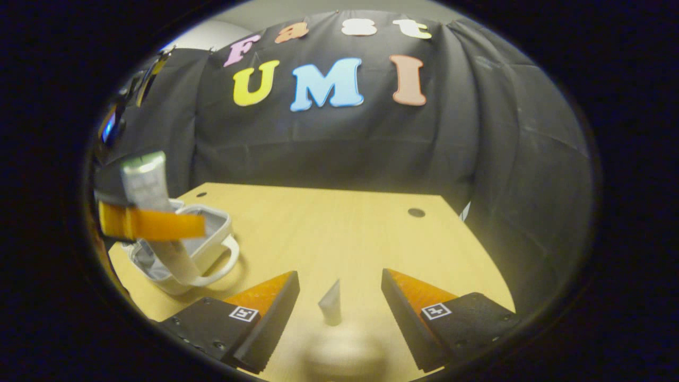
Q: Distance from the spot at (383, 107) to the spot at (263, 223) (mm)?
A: About 633 mm
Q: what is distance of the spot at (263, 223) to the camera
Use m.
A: About 0.414 m
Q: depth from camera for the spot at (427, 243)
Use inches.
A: About 13.1 in
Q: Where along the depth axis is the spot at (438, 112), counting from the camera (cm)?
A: About 52.6 cm
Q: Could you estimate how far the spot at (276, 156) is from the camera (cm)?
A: About 71.3 cm
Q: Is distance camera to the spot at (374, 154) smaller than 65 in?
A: Yes
